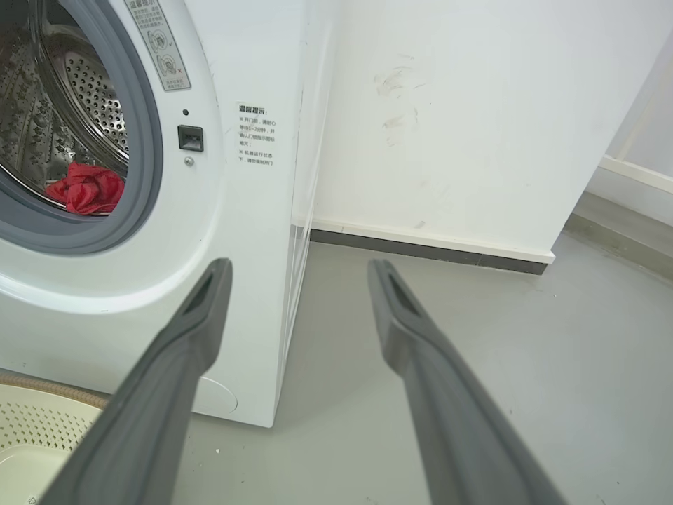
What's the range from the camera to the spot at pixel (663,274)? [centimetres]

Roughly 112.1 centimetres.

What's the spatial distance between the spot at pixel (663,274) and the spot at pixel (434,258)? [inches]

Roughly 28.3 inches.

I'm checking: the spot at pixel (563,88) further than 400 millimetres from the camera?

Yep.

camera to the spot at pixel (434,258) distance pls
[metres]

Roughly 1.039 metres.

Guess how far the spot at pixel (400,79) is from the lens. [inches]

Roughly 30.3 inches.

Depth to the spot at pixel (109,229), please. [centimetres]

Roughly 35.2 centimetres.

